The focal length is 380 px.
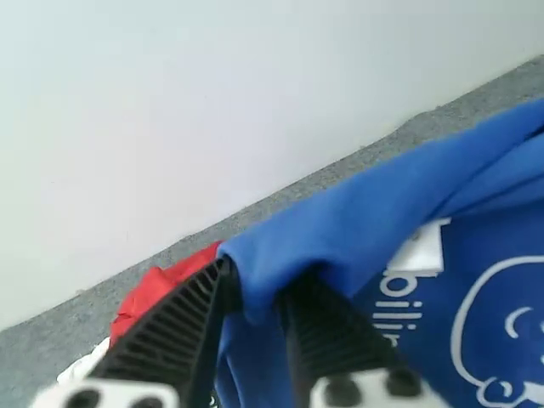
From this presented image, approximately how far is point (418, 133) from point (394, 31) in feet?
0.551

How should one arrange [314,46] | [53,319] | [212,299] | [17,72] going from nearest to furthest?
[212,299]
[17,72]
[314,46]
[53,319]

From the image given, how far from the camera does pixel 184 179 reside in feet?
1.871

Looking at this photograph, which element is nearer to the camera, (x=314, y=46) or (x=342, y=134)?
(x=314, y=46)

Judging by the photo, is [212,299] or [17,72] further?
[17,72]

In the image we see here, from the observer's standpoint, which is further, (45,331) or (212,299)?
(45,331)

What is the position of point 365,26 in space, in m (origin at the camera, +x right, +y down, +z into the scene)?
(0.132, -0.247, 0.531)

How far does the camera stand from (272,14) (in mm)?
477

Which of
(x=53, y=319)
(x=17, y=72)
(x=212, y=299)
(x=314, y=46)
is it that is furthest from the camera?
(x=53, y=319)

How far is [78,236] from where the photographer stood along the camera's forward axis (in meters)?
0.561

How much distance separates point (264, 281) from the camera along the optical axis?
0.371ft

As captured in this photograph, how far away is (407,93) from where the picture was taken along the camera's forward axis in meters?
0.624

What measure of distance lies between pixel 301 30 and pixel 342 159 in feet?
0.749

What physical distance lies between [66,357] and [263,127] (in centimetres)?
43.0

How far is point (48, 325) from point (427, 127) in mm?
685

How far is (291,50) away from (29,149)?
1.161 ft

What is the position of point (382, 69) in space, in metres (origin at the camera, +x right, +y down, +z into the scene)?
(0.168, -0.205, 0.579)

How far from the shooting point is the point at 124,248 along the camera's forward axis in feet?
1.977

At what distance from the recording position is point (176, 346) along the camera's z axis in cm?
8.9

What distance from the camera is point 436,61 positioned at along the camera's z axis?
1.981 feet

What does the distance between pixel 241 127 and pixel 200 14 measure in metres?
0.158

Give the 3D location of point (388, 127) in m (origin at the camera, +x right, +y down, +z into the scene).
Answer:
(0.199, -0.133, 0.649)

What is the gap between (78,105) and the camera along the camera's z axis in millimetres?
460
